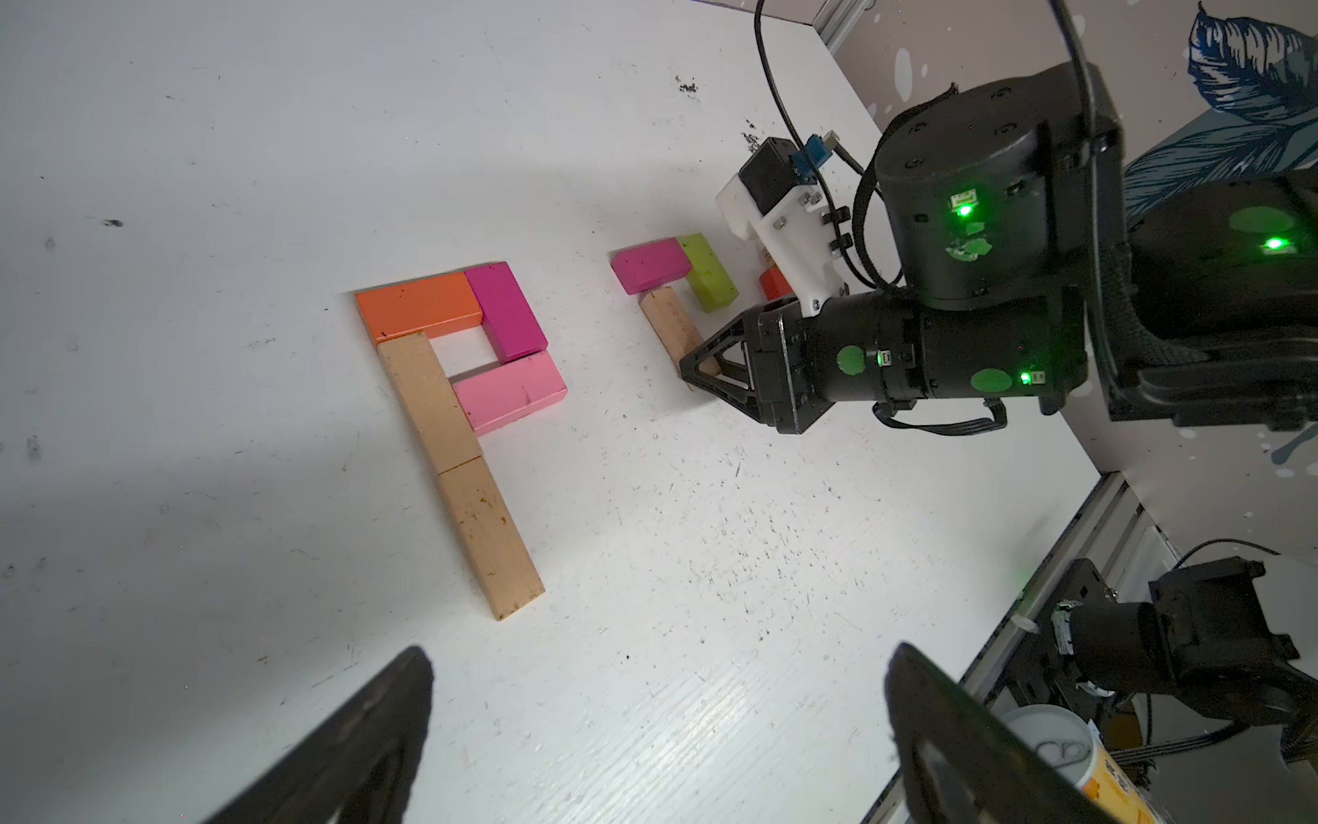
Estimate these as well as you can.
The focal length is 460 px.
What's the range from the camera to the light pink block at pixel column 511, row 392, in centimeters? That's 26.8 centimeters.
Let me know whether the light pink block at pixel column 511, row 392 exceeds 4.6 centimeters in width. no
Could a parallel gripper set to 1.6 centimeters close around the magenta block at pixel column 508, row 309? no
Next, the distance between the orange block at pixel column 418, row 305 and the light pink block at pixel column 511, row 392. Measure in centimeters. I get 6.9 centimeters.
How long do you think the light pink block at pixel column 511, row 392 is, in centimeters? 5.8 centimeters end to end.
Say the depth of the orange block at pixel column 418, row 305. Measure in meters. About 0.263 meters from the camera.
